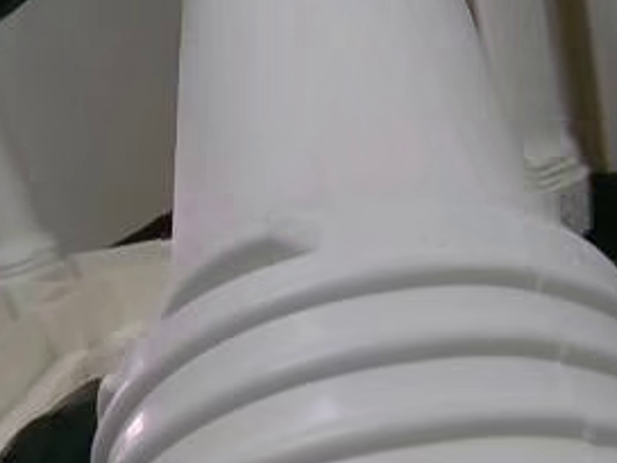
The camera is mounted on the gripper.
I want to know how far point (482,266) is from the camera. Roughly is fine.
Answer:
6 centimeters
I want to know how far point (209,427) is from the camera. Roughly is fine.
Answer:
6 centimeters
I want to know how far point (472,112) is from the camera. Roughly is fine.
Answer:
8 centimeters
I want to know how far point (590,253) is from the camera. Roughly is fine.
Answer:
7 centimeters
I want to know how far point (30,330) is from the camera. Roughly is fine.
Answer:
53 centimeters
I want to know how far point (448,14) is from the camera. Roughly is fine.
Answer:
9 centimeters
